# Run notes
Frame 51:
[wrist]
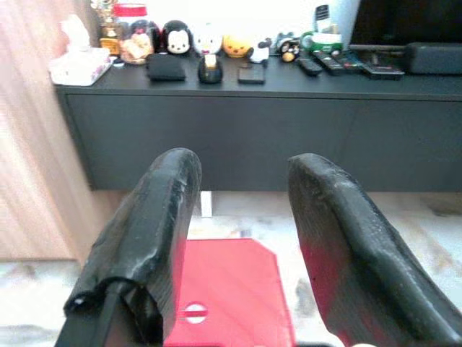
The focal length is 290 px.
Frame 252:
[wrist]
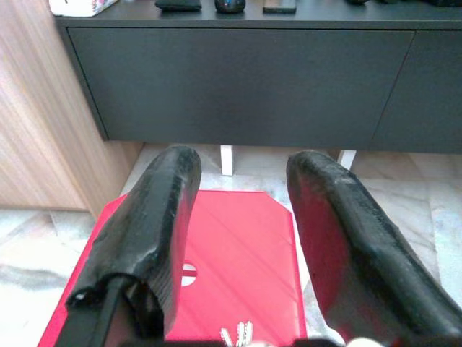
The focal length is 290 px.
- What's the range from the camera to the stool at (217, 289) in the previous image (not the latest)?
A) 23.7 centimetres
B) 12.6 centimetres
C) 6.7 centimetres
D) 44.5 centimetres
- D
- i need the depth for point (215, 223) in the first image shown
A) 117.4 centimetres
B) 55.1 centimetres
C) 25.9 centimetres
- A
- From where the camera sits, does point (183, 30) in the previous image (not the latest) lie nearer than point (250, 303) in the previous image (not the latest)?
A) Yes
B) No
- B
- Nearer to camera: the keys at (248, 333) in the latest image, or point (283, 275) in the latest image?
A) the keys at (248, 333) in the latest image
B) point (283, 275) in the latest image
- A
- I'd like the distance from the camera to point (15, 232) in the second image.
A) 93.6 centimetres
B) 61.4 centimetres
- A
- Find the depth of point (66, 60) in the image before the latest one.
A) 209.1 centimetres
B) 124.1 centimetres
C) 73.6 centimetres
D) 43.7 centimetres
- C
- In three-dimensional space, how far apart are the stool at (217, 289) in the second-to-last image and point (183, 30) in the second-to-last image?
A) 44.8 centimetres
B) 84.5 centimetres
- B
